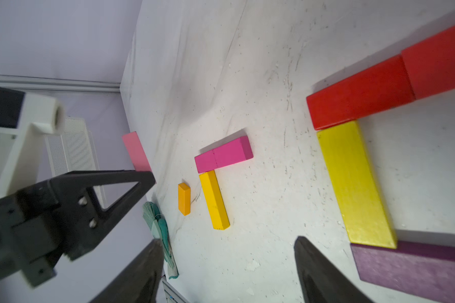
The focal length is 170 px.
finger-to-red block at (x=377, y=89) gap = 136 mm
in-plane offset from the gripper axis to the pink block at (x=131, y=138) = Left 117 mm / up 7 mm
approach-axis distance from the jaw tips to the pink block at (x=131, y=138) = 126 mm
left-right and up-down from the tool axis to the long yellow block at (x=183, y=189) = Left 97 mm / down 149 mm
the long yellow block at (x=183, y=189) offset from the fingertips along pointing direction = 232 mm
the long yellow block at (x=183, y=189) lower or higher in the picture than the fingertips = Higher
